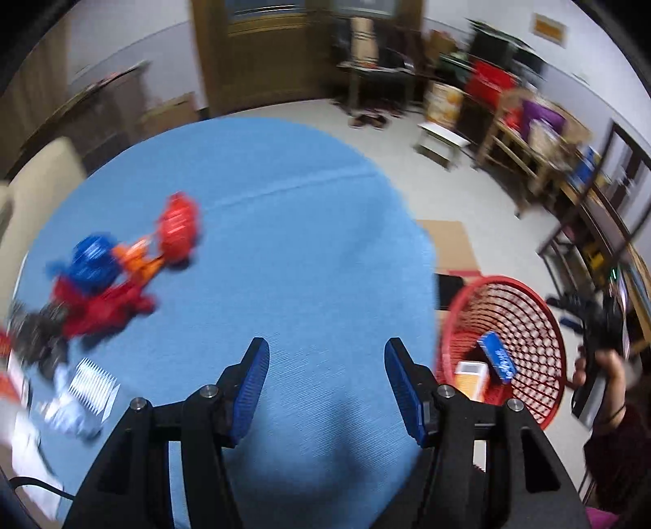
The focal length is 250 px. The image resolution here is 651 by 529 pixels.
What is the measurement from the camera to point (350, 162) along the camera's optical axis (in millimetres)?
344

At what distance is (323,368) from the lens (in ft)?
0.634

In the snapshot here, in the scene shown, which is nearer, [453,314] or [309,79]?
[453,314]

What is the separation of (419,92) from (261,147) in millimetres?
2417

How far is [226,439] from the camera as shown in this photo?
0.060 m

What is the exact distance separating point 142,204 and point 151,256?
13.4 cm

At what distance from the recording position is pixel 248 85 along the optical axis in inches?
68.10

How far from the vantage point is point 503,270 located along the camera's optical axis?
3.173 feet

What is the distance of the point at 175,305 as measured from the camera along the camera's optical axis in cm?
22.0

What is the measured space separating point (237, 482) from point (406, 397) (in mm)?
163

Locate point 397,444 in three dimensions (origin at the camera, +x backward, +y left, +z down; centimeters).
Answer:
(-15.9, -5.8, 12.9)

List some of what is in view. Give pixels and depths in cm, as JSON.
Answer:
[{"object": "blue-clothed worktop", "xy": [293, 227], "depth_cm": 27.1}]

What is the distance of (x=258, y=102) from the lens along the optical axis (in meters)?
1.921

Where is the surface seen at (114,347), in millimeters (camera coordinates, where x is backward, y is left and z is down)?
(-191, 225, 72)

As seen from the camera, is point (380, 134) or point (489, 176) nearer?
point (489, 176)

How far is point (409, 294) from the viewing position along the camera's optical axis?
0.226 meters

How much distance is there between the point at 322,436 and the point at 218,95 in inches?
101.18
